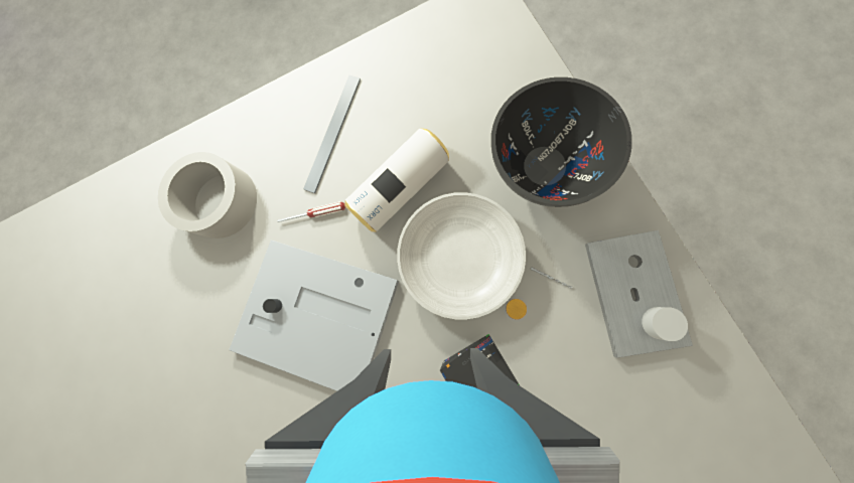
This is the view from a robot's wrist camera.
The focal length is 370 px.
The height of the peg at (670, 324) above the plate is 23 millimeters.
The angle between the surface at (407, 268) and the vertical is 40 degrees.
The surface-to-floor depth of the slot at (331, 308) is 4 millimeters.
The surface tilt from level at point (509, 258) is 40 degrees.
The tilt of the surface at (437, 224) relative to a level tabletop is 30 degrees.
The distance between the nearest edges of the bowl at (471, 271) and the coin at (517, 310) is 21 millimeters.
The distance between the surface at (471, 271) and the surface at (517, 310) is 70 millimeters.
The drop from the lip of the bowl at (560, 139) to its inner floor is 75 millimeters.
